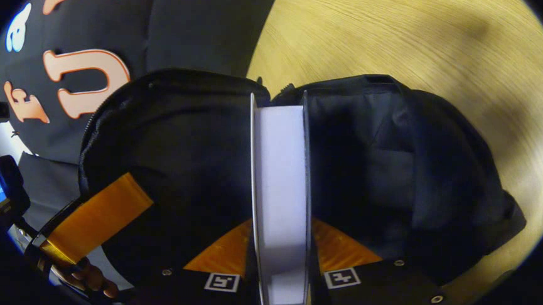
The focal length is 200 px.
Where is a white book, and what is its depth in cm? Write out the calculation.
Location: (280, 186)
Endpoints: (252, 203), (310, 202)
Size in the image = √((310 − 252)² + (203 − 202)²) = 58 px
Actual size ≈ 3.5 cm
Depth = focal length × actual size / size in the image = 200 × 3.5 / 58 = 12.1 cm
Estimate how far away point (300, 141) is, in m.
0.121
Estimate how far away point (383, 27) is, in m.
0.183
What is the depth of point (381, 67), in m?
0.199
